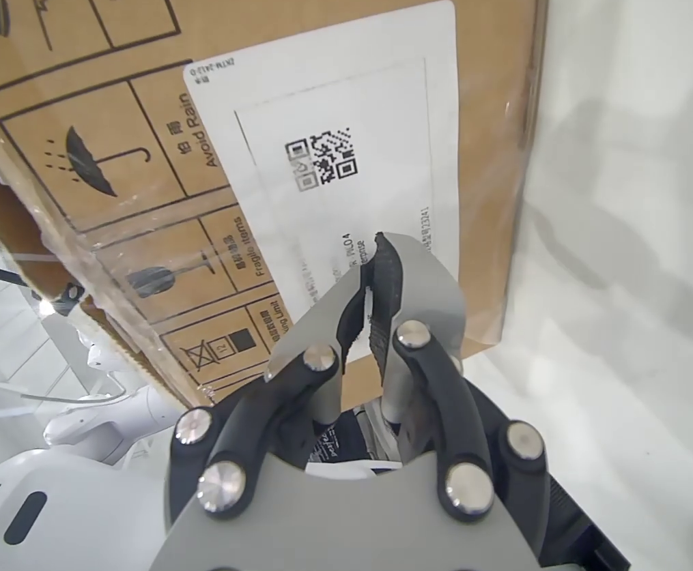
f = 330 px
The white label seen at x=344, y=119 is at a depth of 3.6 in.
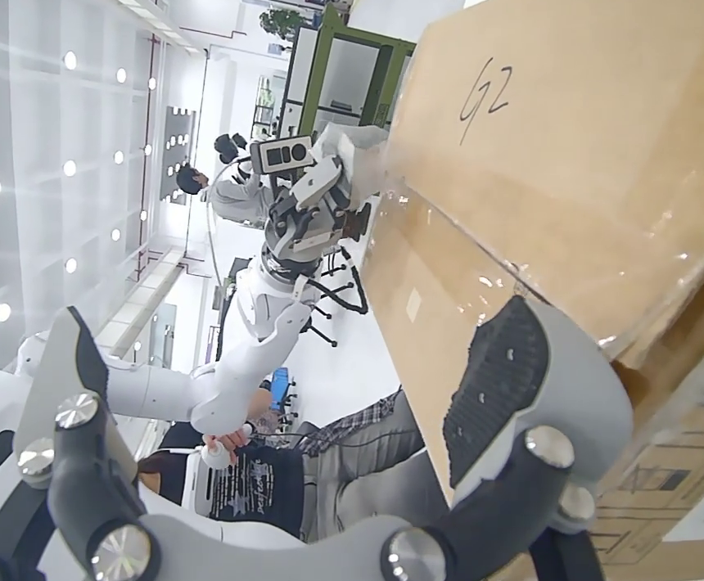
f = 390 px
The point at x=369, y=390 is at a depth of 102.1 in.
